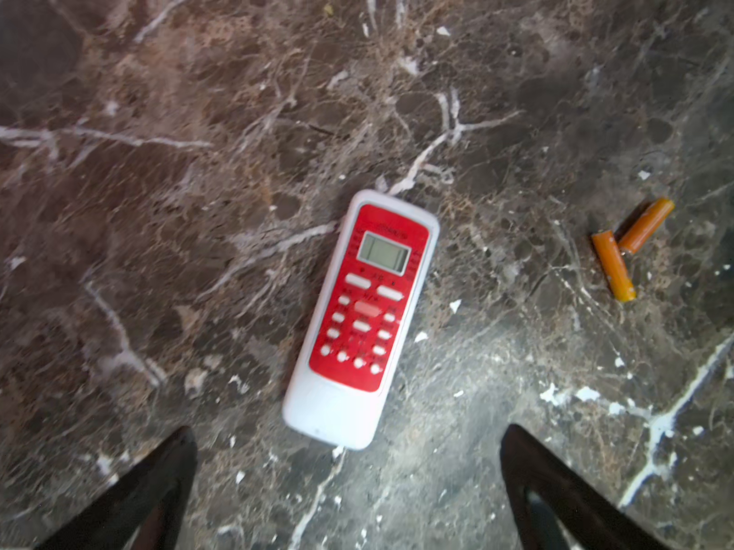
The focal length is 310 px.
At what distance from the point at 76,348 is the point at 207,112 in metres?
0.15

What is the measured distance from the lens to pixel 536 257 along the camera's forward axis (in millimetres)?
205

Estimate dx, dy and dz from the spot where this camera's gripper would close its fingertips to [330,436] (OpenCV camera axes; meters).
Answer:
(-0.013, 0.036, 0.079)

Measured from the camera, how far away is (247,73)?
18.2 cm

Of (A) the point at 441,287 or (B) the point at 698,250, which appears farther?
(B) the point at 698,250

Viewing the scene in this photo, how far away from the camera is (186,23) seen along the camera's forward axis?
17.7cm

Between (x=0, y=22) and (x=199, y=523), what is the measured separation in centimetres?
30.3

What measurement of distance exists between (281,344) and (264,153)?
0.361 feet

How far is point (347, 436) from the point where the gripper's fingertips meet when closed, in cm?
8.8

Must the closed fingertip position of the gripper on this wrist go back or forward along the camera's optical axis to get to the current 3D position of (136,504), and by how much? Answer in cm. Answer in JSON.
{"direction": "back", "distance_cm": 2.8}

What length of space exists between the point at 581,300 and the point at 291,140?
0.21m

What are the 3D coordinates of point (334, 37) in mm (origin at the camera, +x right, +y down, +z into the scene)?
(-21, -140, 189)

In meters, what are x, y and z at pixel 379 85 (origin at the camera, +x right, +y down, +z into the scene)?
(0.007, -0.112, 0.193)

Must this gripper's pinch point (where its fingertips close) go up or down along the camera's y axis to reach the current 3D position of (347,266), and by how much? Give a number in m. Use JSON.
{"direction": "up", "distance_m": 0.053}

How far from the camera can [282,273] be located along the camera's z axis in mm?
186

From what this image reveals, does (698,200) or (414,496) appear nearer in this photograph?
(414,496)

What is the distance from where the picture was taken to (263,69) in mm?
183

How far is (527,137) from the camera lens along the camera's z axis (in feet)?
0.67

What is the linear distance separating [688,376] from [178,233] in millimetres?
334

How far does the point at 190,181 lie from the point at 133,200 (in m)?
0.04

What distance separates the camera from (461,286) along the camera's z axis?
0.655 feet

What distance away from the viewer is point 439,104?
19.7 centimetres

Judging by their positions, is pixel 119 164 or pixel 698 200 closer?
pixel 119 164

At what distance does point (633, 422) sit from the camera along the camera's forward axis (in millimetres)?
212

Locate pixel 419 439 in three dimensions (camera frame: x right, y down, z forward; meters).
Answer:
(0.031, 0.094, 0.196)
